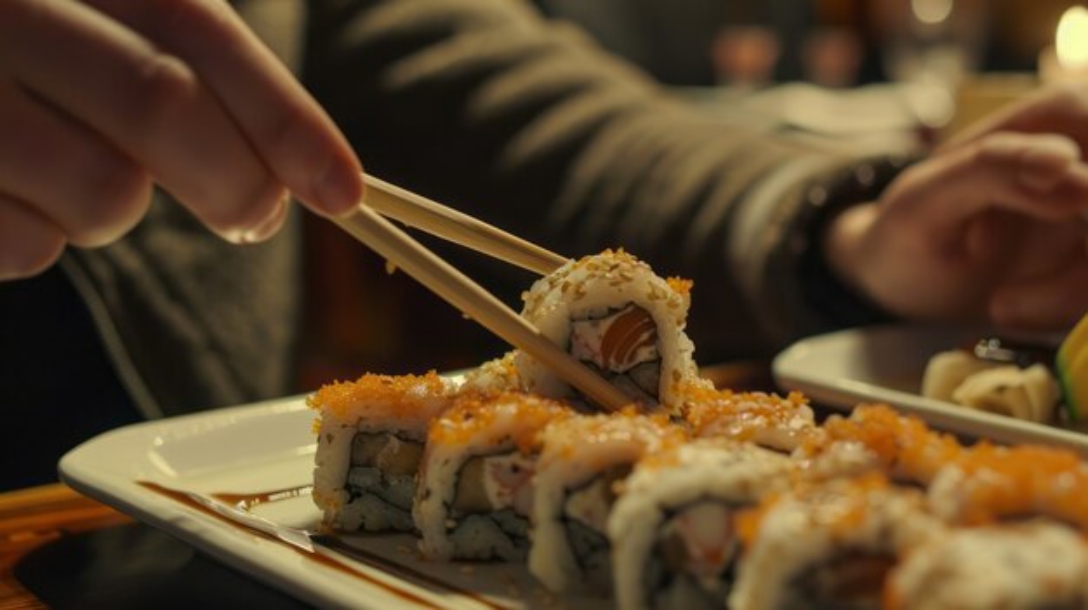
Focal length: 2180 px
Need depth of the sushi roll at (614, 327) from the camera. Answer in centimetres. 49.6
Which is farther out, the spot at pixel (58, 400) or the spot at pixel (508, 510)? spot at pixel (58, 400)
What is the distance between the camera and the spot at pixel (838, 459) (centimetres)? 42.3
